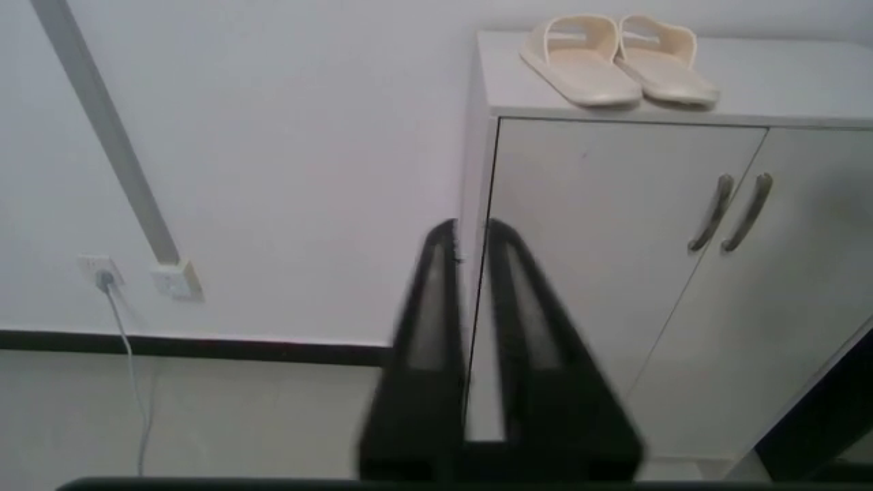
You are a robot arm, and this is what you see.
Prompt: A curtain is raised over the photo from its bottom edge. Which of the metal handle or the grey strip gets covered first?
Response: The metal handle

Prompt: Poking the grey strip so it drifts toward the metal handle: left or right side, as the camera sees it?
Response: Left

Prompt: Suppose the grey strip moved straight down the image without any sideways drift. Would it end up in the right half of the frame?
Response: No

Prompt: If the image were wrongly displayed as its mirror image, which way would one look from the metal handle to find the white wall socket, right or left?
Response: Right

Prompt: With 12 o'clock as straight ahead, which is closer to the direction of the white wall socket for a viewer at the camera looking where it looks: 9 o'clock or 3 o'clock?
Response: 9 o'clock

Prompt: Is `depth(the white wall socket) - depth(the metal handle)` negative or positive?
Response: Positive

